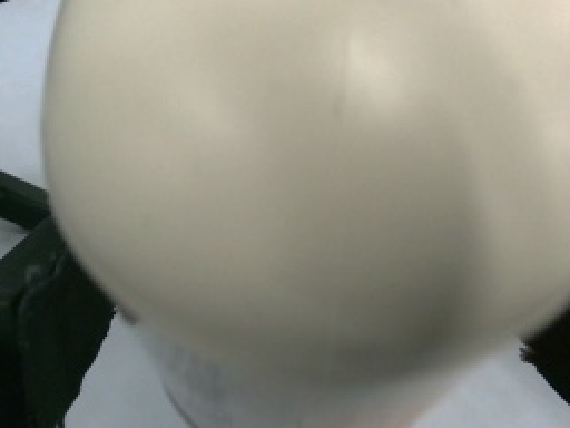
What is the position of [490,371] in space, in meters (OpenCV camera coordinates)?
(0.083, 0.063, 0.201)

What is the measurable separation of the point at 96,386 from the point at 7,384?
143mm

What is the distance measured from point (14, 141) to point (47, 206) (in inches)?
3.12

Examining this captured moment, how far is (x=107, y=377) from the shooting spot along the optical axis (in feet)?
0.64

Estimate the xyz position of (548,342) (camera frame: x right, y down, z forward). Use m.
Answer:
(0.043, 0.021, 0.082)

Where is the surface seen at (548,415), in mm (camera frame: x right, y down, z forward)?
(101, 77, 192)

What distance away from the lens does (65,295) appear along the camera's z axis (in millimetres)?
72

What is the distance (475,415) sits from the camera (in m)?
0.19

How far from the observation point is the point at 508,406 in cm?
19.4

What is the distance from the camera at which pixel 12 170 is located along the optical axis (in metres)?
0.25

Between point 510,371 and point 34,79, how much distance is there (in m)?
0.30

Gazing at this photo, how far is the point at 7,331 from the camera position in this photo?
6.0 cm

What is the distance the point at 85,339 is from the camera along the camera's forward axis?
0.08m

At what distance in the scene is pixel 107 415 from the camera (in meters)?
0.19

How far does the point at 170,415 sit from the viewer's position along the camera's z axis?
18.7 centimetres
